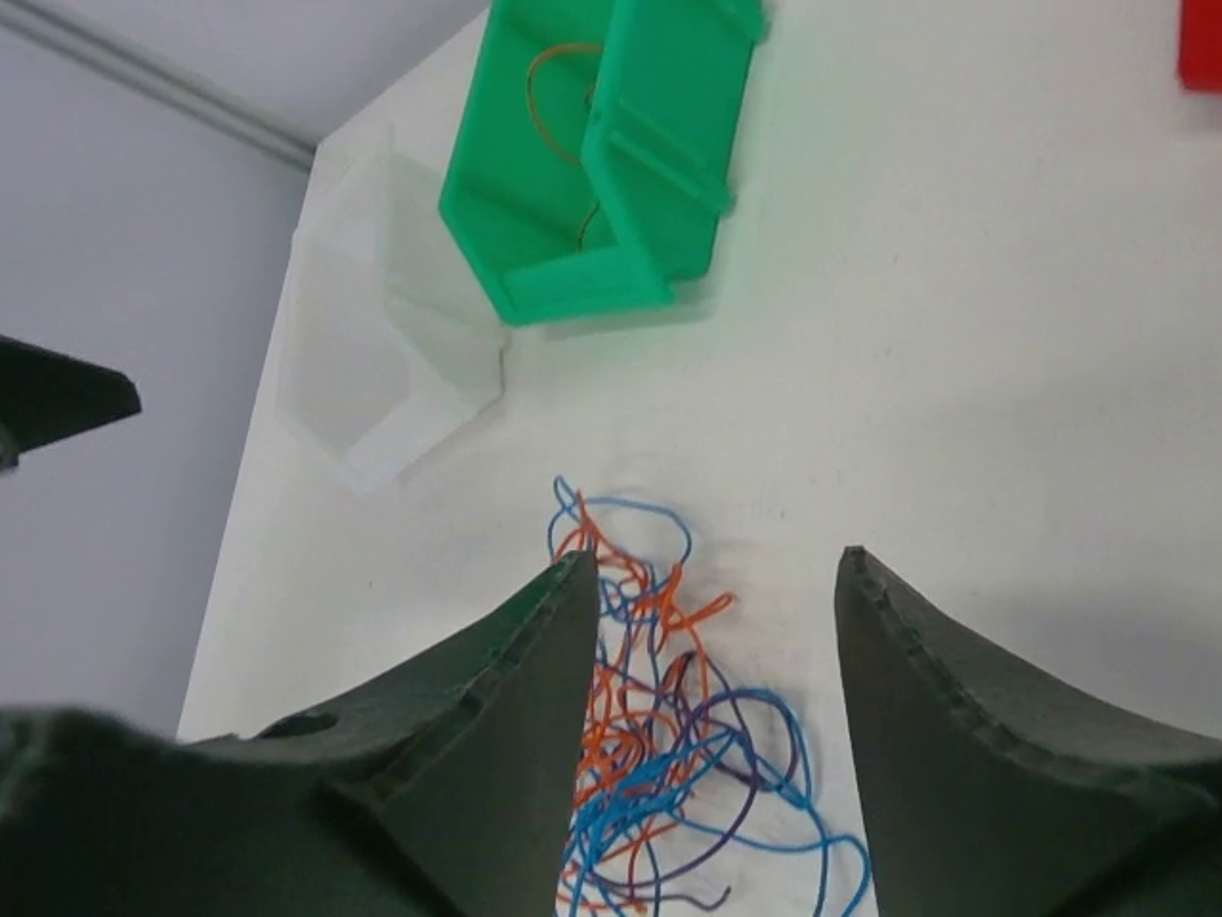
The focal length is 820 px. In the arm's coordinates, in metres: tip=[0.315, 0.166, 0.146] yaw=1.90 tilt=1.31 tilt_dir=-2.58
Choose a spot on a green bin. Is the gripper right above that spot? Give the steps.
Green bin: pixel (631, 199)
Spot straight below the gripper: (1012, 629)
Offset right in the image ~ -0.109 m
Offset up in the image ~ 0.173 m
Image right, in the arm's axes = (cos(yaw), sin(yaw)) = (cos(1.90), sin(1.90)) = (-0.323, 0.946)
Image up, in the arm's axes = (-sin(yaw), cos(yaw)) = (-0.946, -0.323)
Move = offset right * image right + offset up * image up = -0.109 * (-0.323, 0.946) + 0.173 * (-0.946, -0.323) = (-0.128, -0.159) m
Goal = tip + move = (0.315, 0.166) + (-0.128, -0.159) = (0.187, 0.007) m
Length of the move = sqrt((-0.128)**2 + (-0.159)**2) = 0.204 m
Lined up (within 0.02 m)? 0.204 >= 0.02, so no
